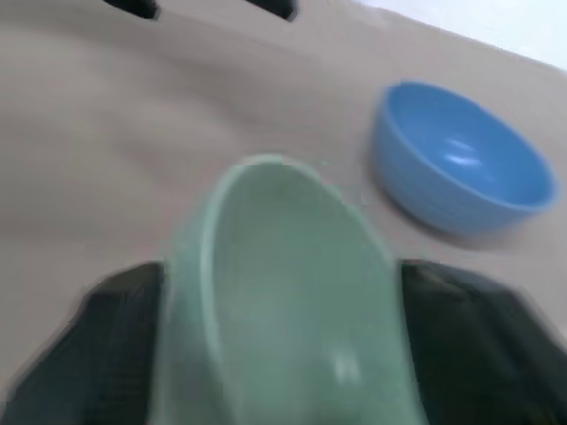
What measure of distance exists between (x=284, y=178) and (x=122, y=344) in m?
0.103

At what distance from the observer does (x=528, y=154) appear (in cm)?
38.6

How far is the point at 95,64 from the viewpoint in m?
0.327

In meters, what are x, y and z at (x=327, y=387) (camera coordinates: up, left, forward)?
(-0.063, -0.015, 0.175)

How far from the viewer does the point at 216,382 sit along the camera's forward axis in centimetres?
8.6

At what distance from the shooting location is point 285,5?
241 mm

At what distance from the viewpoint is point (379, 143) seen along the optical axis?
340 millimetres

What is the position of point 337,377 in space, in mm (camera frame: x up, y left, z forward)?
(-59, -19, 175)

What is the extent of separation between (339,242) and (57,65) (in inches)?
9.59

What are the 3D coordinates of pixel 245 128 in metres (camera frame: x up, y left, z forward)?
(0.059, 0.027, 0.345)

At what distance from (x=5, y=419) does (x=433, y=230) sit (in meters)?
0.328

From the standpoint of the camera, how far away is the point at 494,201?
0.310 m

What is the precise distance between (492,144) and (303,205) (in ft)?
0.917

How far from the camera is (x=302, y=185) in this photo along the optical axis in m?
0.169

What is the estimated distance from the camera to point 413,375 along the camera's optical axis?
0.310 ft

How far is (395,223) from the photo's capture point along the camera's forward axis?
34.3 centimetres
